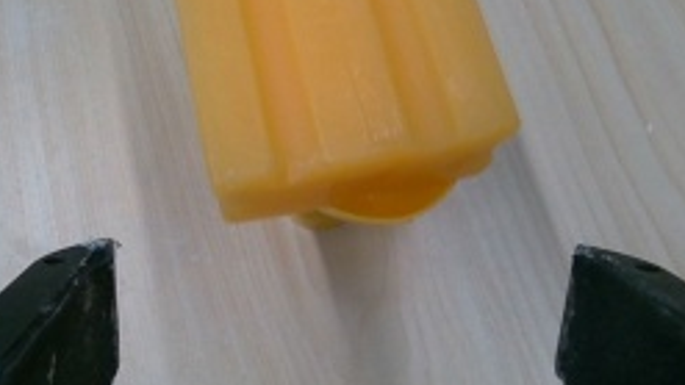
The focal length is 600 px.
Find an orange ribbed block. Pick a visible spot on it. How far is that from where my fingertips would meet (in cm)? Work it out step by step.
Where the fingertips would meet: at (326, 275), depth ~ 11.2 cm
Orange ribbed block: at (356, 103), depth ~ 13.7 cm
Ahead = object depth - fingertip depth = 13.7 - 11.2 = 2.5 cm
Right of the fingertips ~ 0.9 cm
Down from the fingertips ~ -3.7 cm
Total distance = sqrt(ahead**2 + right**2 + down**2) = sqrt(2.5**2 + 0.9**2 + (-3.7)**2) = 4.6 cm
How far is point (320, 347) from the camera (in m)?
0.20
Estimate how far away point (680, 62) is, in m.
0.23
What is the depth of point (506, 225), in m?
0.21
